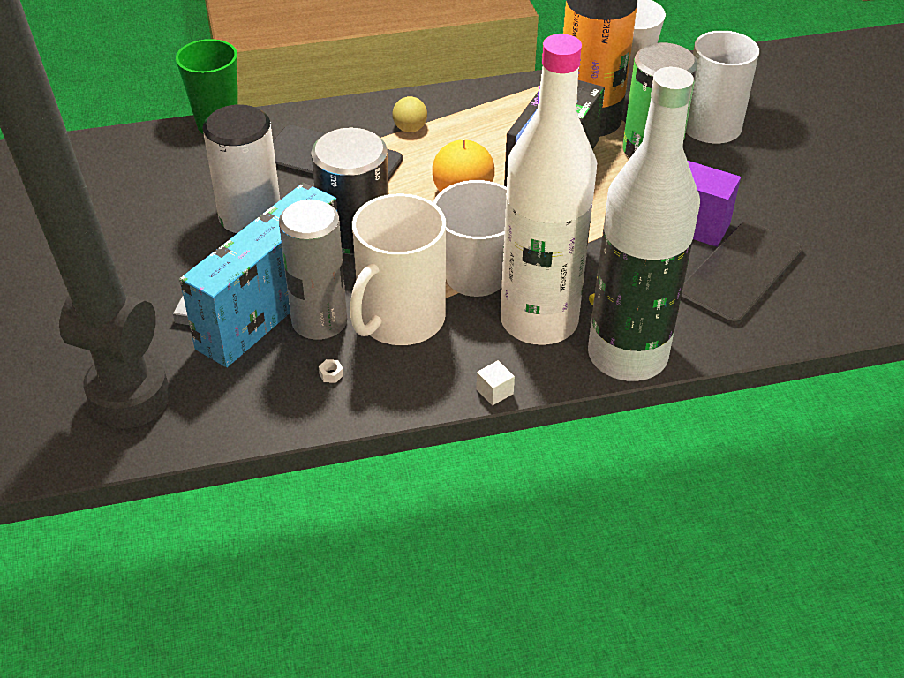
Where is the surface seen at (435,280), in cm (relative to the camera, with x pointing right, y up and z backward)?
(-1.5, 5.4, -106.8)

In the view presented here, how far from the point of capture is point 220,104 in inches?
51.22

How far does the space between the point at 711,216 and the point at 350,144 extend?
0.371 m

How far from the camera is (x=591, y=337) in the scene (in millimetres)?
1081

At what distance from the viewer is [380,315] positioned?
1.084m

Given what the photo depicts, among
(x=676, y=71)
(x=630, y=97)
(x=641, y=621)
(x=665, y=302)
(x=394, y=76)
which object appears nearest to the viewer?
(x=676, y=71)

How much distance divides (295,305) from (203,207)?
232 mm

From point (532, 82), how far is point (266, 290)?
0.502 m

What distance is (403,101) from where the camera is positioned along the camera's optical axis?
4.321 ft

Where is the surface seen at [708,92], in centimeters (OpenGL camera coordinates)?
(28.2, 27.2, -128.9)

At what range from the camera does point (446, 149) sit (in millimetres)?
1225

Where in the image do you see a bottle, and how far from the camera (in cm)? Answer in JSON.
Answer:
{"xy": [548, 207], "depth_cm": 99.0}

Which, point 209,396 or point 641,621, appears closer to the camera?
point 209,396

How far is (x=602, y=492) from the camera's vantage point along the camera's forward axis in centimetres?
213.8

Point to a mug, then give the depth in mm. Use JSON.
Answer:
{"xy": [721, 86], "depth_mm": 1278}

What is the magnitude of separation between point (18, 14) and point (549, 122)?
414 mm

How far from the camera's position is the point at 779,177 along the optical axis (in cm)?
129.0

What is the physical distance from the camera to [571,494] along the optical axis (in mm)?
2134

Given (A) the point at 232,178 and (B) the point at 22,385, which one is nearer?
(B) the point at 22,385
